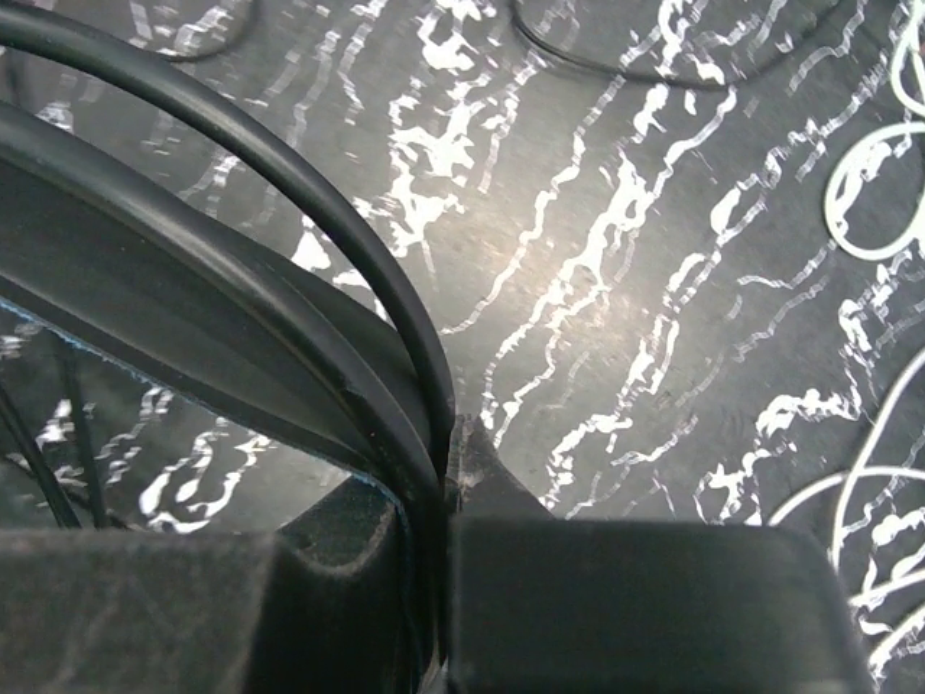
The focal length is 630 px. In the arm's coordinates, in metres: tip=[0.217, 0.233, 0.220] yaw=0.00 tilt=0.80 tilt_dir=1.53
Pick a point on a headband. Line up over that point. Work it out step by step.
Headband: pixel (148, 311)
Spot straight below the gripper: (437, 356)
Error right in the picture ≈ -0.041 m
Error up in the picture ≈ 0.028 m
Picture right, in the arm's axes = (cos(yaw), sin(yaw)) = (cos(0.00), sin(0.00)) = (1.000, 0.000)
Picture up, in the arm's axes = (-sin(yaw), cos(yaw)) = (0.000, 1.000)
Move = error right × picture right + error up × picture up = -0.041 × (1.000, 0.000) + 0.028 × (0.000, 1.000) = (-0.041, 0.028) m
New position = tip + move = (0.217, 0.233) + (-0.041, 0.028) = (0.176, 0.261) m
Distance to move = √((-0.041)² + 0.028²) = 0.050 m
Already lined up (within 0.02 m)? 0.050 ≥ 0.02, so no
